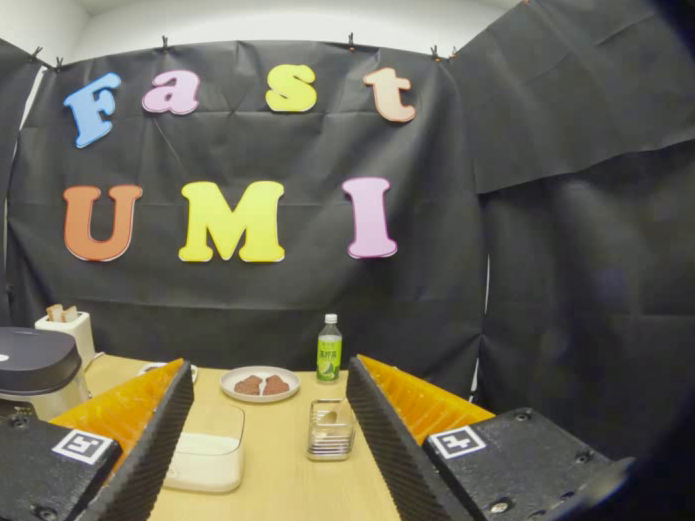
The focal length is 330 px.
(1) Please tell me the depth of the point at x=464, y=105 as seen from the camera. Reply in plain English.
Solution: Estimated at 111.3 centimeters.
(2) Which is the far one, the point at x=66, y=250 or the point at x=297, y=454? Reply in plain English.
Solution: It would be the point at x=66, y=250.
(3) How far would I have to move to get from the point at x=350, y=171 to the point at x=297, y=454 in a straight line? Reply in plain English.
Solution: I'd say 96.3 centimeters.
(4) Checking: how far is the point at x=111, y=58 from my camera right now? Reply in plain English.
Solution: About 79.5 centimeters.
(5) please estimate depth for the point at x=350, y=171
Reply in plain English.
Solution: Approximately 108.1 centimeters.
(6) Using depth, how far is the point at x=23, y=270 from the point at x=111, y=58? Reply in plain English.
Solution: Around 106.2 centimeters, point to point.
